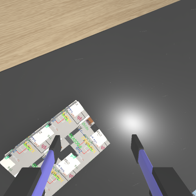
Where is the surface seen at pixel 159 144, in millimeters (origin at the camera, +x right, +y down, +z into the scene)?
(173, 131, 370)

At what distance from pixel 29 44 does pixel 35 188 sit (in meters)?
1.223

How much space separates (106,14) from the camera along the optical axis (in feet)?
4.118

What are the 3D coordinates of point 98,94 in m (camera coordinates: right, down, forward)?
(0.001, -0.009, 0.299)

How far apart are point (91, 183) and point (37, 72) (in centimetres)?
28.7

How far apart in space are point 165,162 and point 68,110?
33.0 cm

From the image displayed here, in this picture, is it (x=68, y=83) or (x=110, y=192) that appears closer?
(x=68, y=83)

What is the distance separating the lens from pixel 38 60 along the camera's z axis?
25.2cm

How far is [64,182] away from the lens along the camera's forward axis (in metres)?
0.261

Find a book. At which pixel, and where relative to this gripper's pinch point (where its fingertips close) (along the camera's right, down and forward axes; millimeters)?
(73, 143), offset (-48, 41, 105)

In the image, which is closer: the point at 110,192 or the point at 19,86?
the point at 19,86

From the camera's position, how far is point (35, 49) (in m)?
1.074

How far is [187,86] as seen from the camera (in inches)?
15.23

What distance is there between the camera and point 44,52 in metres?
1.098

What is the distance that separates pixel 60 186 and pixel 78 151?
78 mm

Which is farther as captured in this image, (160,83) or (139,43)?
(160,83)

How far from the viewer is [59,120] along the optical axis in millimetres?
249

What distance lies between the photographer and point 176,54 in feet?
1.195
